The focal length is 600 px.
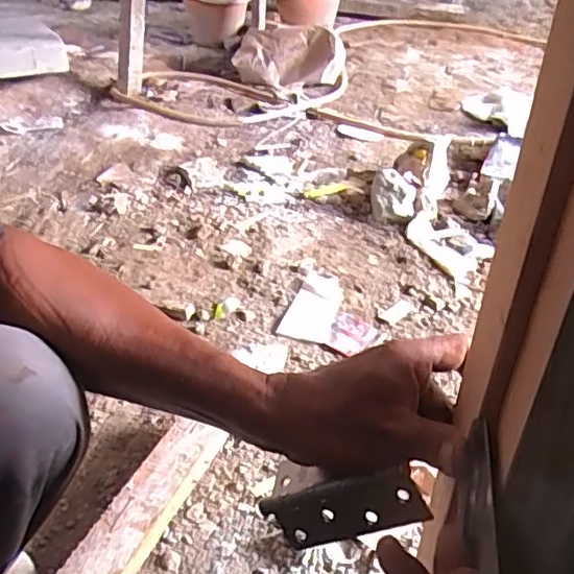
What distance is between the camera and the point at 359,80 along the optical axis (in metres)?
2.134

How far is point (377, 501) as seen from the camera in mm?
356

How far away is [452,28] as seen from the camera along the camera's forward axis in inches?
102.53

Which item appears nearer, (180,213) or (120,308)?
(120,308)

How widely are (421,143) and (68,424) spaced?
1258 millimetres

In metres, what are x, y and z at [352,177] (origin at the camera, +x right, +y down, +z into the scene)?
(0.164, -0.274, 1.506)

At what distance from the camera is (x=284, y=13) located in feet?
7.282

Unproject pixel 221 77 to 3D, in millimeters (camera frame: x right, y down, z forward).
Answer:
(-211, -676, 1937)

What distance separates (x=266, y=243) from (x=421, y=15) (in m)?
1.885

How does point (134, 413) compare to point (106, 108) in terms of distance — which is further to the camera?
point (106, 108)

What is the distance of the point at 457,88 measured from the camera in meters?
2.139

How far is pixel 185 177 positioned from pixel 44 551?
0.919 meters

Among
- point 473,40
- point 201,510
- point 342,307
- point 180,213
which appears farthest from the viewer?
point 473,40

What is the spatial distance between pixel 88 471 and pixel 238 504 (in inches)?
7.62

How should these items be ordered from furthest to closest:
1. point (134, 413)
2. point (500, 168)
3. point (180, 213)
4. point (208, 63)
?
point (208, 63), point (500, 168), point (180, 213), point (134, 413)

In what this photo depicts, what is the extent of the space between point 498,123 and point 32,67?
133.2cm

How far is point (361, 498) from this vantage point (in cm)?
35.8

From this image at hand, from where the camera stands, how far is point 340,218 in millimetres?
1368

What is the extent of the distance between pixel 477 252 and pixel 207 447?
0.772 metres

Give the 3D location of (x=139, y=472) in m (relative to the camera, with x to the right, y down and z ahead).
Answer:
(-0.168, 0.210, 0.681)

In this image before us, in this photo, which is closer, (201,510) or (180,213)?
(201,510)

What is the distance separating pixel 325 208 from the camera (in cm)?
140.1

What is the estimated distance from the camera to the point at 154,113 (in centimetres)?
164.1
